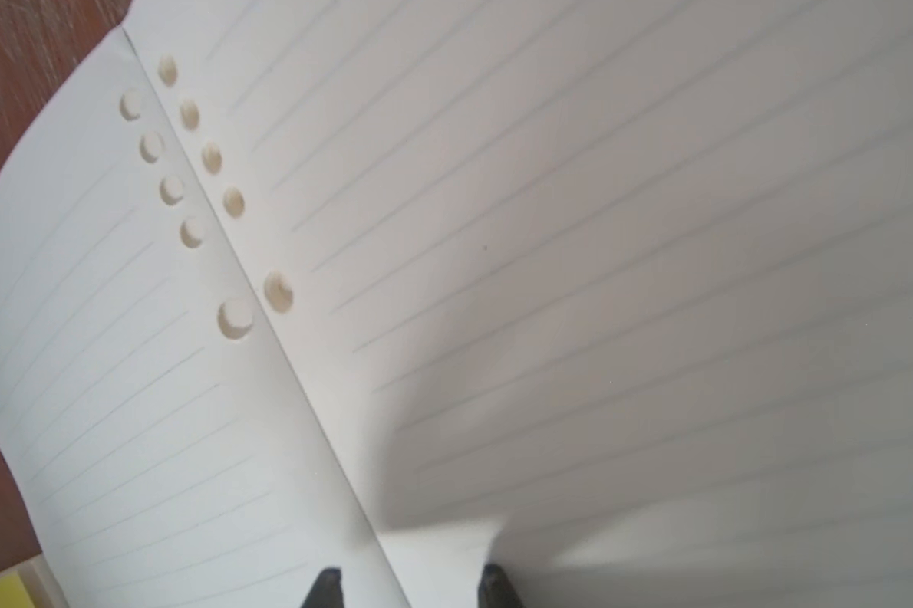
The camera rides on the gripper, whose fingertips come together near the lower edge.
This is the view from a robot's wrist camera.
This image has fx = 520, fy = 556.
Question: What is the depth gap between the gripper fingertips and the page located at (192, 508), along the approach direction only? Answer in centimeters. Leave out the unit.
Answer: 4

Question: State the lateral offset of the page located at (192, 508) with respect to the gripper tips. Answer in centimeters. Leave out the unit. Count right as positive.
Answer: -6

